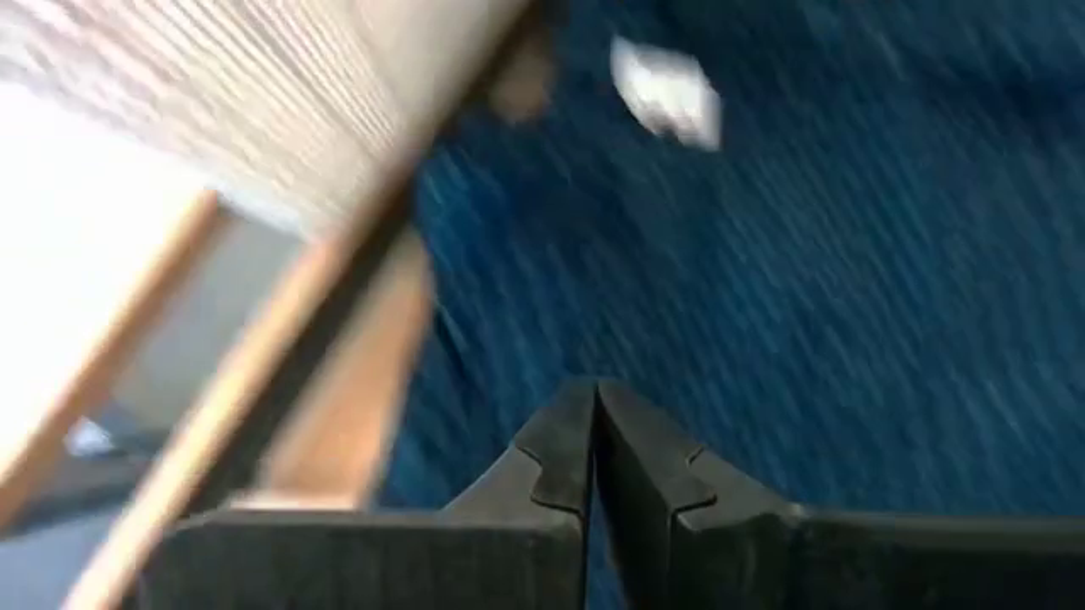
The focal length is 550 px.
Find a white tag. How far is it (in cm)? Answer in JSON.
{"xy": [668, 94], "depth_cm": 28.1}
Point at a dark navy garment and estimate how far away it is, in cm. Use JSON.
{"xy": [816, 278], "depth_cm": 26.4}
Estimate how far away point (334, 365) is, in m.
0.274
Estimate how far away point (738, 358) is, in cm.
25.8
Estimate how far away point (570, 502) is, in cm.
6.1
